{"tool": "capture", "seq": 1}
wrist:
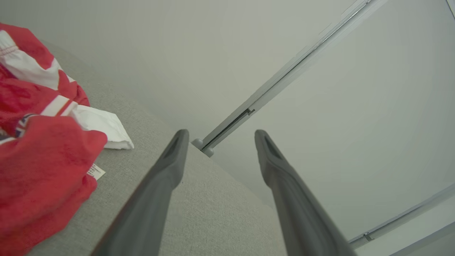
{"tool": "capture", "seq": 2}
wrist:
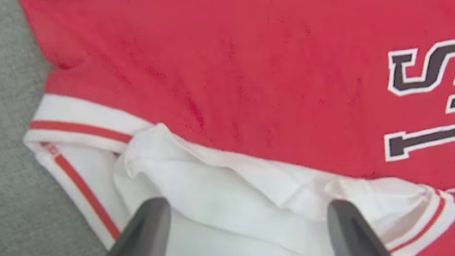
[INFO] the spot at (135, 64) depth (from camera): 0.18 m.
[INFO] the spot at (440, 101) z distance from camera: 0.21 m.
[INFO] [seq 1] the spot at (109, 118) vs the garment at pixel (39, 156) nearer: The garment at pixel (39, 156).
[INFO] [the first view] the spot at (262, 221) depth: 0.44 m.
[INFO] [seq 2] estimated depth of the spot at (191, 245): 0.17 m.
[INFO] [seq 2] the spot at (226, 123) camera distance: 0.19 m.
